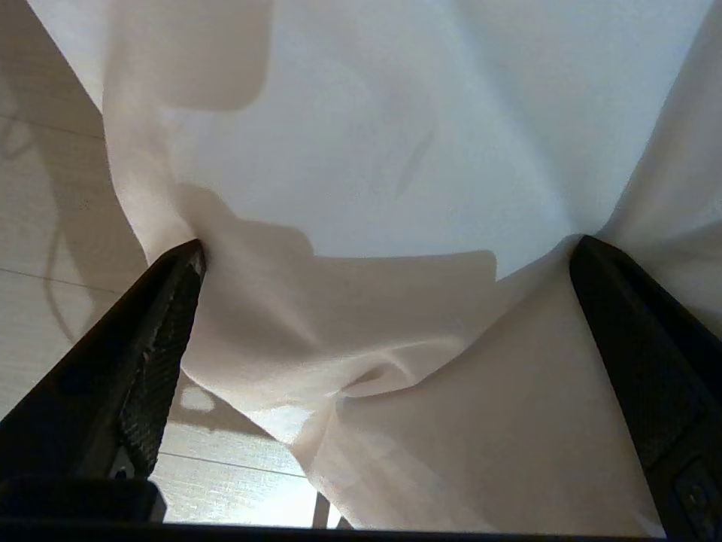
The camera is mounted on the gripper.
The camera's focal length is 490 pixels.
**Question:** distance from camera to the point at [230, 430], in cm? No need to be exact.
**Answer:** 65 cm

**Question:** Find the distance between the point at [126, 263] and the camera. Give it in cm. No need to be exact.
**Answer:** 63 cm

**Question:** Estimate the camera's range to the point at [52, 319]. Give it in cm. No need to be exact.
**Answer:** 62 cm

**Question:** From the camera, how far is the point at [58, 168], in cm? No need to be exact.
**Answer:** 61 cm

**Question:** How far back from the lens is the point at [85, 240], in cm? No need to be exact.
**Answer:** 62 cm

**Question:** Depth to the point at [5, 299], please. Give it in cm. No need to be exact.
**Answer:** 61 cm

